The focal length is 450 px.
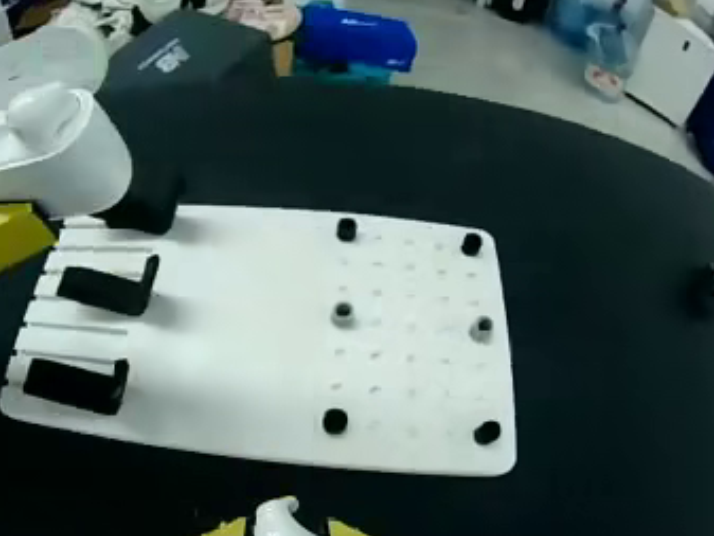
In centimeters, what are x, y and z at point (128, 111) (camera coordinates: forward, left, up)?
(36.5, 20.5, 15.8)

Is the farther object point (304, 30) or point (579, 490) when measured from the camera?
point (304, 30)

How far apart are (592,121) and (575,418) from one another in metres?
2.14

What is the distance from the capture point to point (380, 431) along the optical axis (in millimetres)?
214

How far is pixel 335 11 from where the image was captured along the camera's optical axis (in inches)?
48.83

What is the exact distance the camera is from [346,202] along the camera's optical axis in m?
0.31

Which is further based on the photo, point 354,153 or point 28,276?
point 354,153

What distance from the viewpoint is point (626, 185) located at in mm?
379

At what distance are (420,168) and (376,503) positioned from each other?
24.1 centimetres

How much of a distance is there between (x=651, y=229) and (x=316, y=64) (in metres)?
1.14

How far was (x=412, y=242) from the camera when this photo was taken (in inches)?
11.18

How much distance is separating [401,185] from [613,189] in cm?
21.4

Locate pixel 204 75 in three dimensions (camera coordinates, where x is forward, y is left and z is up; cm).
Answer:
(63.0, 22.3, 31.3)

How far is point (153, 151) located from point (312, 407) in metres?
0.25

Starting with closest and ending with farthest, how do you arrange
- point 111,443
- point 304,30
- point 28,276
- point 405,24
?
point 111,443
point 28,276
point 304,30
point 405,24

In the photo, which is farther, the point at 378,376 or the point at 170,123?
the point at 170,123

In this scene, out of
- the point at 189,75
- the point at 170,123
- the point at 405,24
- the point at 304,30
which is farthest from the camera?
the point at 405,24

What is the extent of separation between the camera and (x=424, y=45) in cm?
210.7

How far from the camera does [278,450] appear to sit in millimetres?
203

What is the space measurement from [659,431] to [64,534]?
1.217 ft

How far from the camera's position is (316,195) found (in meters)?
0.31

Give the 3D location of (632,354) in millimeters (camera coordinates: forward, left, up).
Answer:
(269, -196, -50)

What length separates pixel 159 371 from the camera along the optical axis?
21.8cm
